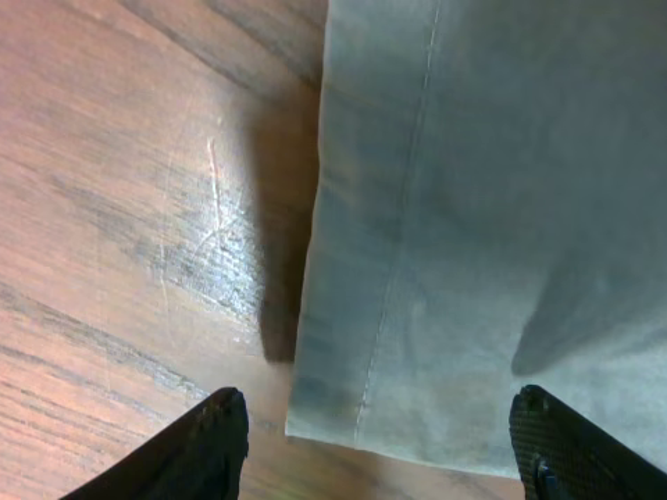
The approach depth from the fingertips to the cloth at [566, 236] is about 1.4 cm.
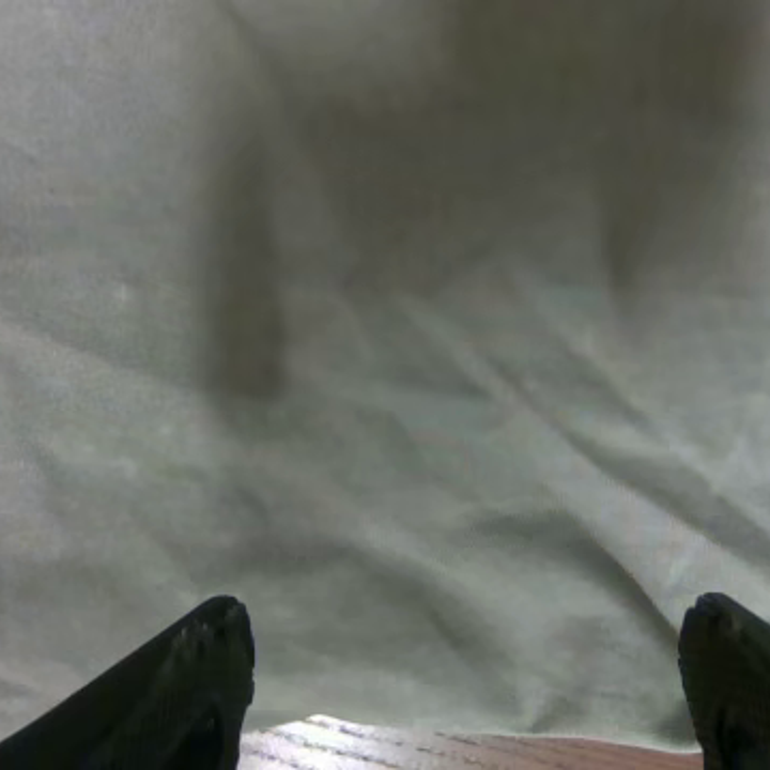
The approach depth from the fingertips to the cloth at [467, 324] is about 6.0 cm.
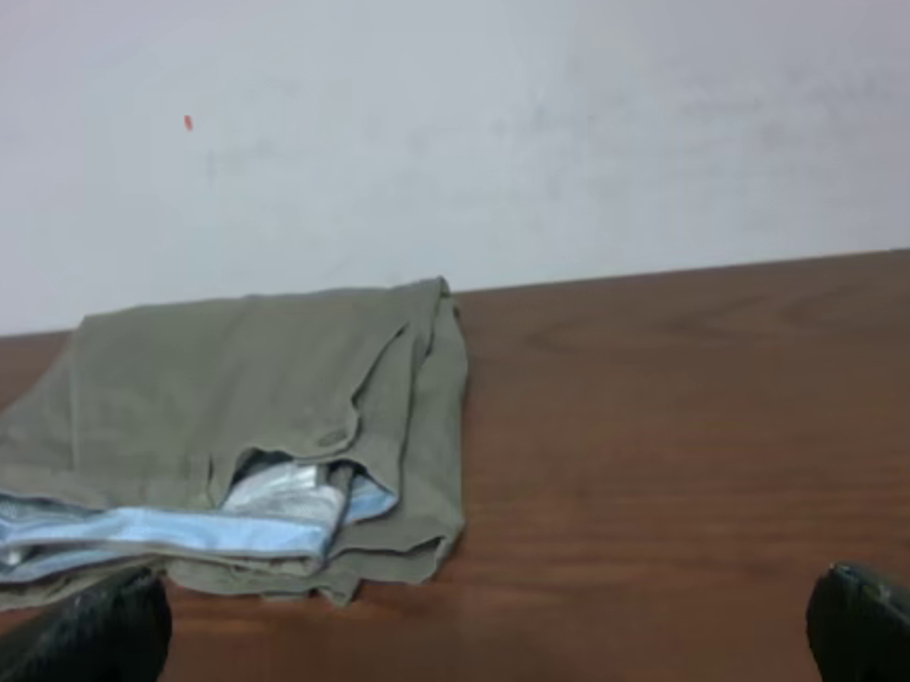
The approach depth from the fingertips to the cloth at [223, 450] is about 25.4 cm.
